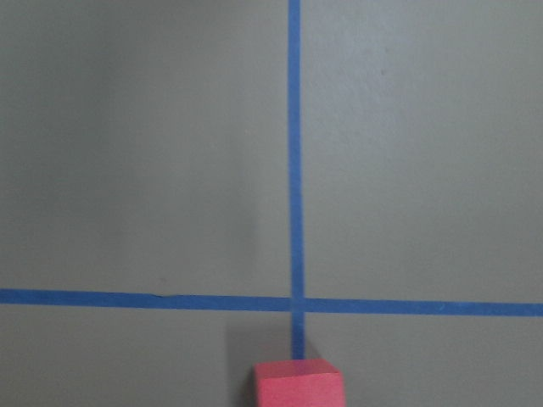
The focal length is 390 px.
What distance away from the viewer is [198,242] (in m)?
0.286

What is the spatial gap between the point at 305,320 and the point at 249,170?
0.118m

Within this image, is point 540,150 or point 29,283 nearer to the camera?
point 29,283

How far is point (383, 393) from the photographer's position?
0.280 meters

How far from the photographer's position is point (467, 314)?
0.295 meters

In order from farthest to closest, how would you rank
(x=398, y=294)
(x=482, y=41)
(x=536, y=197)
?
(x=482, y=41), (x=536, y=197), (x=398, y=294)

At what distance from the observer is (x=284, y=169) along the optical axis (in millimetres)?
302

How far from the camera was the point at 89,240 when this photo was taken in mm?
280

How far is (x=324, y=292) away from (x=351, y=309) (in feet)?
0.077

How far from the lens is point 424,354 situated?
287 mm

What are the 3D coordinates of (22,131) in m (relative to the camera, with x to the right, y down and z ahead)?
(-0.183, -0.055, 0.289)

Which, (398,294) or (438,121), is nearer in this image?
(398,294)

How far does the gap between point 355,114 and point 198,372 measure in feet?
0.742

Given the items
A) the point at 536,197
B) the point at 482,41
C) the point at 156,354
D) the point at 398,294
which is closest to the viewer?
the point at 156,354

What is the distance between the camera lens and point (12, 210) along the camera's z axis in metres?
0.279

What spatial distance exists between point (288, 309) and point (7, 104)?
25.7 cm

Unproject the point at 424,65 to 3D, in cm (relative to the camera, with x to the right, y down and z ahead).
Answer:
(12.8, -11.6, 32.8)

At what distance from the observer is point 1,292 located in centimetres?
26.9

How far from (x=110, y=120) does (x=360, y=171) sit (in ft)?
0.636

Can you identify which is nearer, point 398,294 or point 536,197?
point 398,294

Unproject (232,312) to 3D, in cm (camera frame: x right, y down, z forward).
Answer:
(-2.8, 7.6, 28.0)

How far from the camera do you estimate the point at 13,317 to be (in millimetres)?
266

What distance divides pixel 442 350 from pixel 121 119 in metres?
0.294
